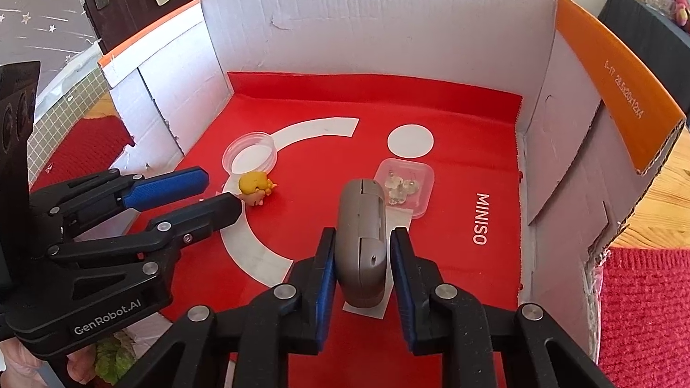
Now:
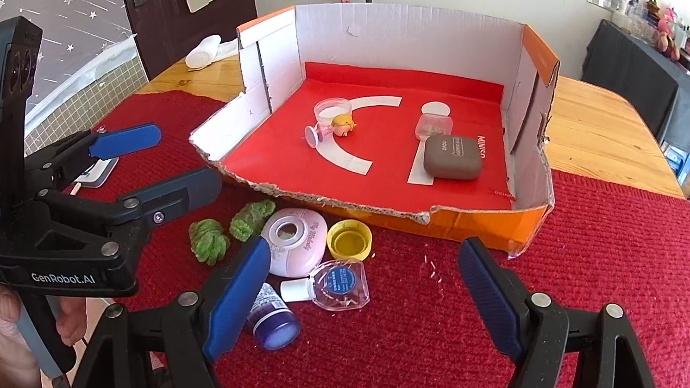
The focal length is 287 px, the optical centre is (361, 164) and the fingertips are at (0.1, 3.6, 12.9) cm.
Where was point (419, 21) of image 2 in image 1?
out of view
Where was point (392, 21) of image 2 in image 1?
[334, 0]
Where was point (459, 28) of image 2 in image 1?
[446, 1]
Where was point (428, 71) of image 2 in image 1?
[400, 74]
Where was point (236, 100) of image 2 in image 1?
[122, 159]
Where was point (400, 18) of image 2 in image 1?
out of view
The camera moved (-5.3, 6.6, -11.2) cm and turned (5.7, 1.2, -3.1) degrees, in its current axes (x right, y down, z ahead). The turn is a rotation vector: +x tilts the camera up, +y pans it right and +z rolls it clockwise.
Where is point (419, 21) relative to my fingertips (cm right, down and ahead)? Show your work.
In image 1: out of view, so can't triangulate
Depth ≈ 29.0 cm
Right of the camera ≈ 6.5 cm
Down from the camera ≈ -16.2 cm
From the fingertips = (right, down, depth) − fingertips = (6.5, -16.2, 29.0) − (0.1, 3.6, 12.9) = (6.4, -19.8, 16.1) cm
Would closing now pinch that exact spot? no
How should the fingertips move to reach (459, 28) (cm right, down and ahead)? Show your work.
In image 1: (446, 1)
Lens distortion: too large to triangulate
Depth ≈ 27.6 cm
Right of the camera ≈ 10.7 cm
Down from the camera ≈ -14.9 cm
From the fingertips = (right, down, depth) − fingertips = (10.7, -14.9, 27.6) − (0.1, 3.6, 12.9) = (10.6, -18.5, 14.7) cm
Would closing now pinch that exact spot? no
